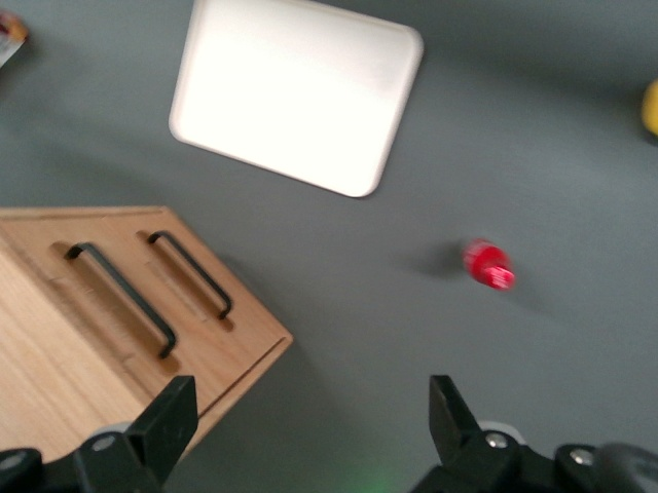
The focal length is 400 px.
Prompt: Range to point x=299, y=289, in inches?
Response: 27.6 in.

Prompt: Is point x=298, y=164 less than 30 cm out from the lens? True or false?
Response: False.

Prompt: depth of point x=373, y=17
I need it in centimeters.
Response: 60.9 cm.

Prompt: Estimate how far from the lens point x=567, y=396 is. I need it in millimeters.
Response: 629 mm.

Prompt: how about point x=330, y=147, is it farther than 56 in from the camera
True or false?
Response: False.

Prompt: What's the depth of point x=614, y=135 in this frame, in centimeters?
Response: 56.4 cm.

